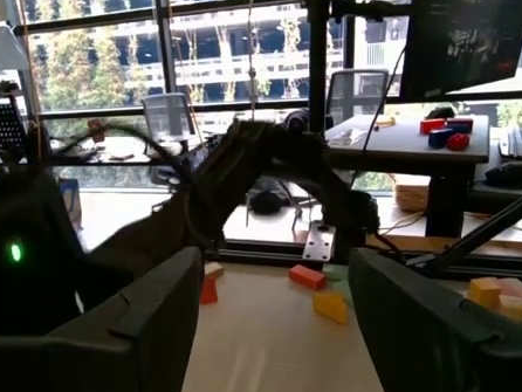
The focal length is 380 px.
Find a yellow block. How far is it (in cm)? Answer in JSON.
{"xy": [329, 304], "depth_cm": 57.9}
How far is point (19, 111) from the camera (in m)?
2.188
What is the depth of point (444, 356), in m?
0.063
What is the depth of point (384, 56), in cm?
309.0
